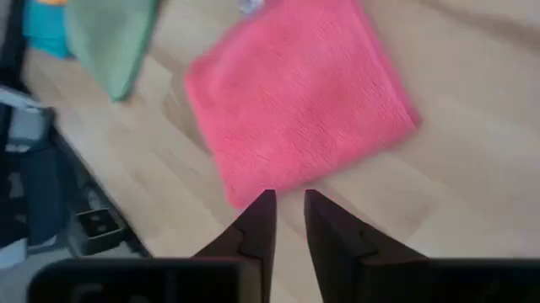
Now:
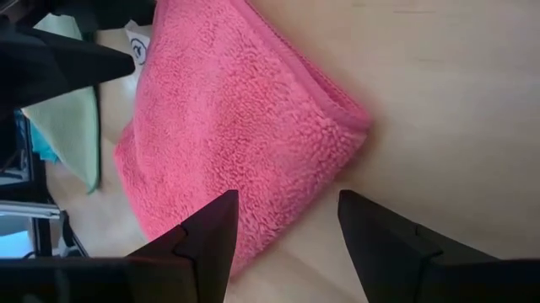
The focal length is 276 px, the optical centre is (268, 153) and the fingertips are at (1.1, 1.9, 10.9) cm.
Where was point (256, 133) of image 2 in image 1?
[346, 106]
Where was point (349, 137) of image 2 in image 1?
[411, 127]
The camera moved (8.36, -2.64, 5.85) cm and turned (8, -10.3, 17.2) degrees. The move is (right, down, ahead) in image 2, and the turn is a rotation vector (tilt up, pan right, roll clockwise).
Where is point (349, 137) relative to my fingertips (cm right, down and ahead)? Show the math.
In image 1: (411, 127)
Lens distortion: small
Without the rotation = (411, 127) rotated by (-8, 10.3, -17.2) degrees = (467, 111)
Parallax in x = 467 − 349 = 118 px
Pixels from centre = 467 − 268 = 199 px
Depth = (focal length × move right − pixels from centre × move ahead) ÷ parallax = (276 × 8.36 − 199 × 5.85) ÷ 118 = (2307.36 − 1164.15) ÷ 118 = 1143.21 ÷ 118 = 9.7 cm
Right of the camera = (x − centre x) × depth ÷ focal length = (349 − 268) × 9.7 ÷ 276 = 2.8 cm
Down from the camera = (y − centre y) × depth ÷ focal length = (137 − 153) × 9.7 ÷ 276 = -0.6 cm
Offset = (right, down, depth) − fingertips = (2.8, -0.6, 9.7) − (1.1, 1.9, 10.9) = (1.7, -2.5, -1.2) cm
Would the fingertips close on that exact spot? no
